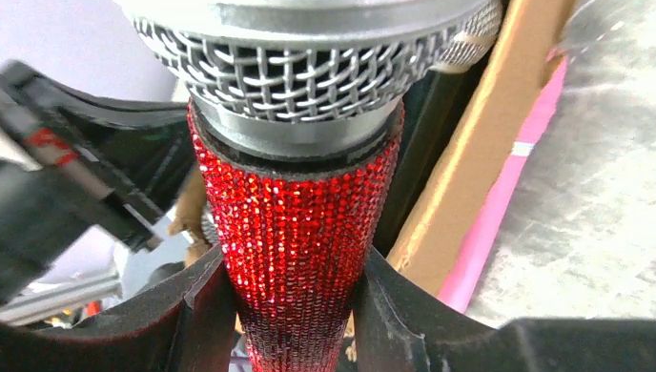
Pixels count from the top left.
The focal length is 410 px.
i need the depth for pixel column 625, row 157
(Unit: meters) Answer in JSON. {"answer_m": 0.273}
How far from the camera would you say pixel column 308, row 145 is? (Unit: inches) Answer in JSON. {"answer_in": 2.7}
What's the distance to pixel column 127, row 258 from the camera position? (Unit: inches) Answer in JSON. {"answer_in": 26.0}
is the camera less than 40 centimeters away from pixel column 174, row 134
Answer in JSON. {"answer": true}
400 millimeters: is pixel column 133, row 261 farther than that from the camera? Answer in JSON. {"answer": true}
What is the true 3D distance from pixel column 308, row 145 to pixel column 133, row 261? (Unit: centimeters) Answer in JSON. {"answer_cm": 67.1}
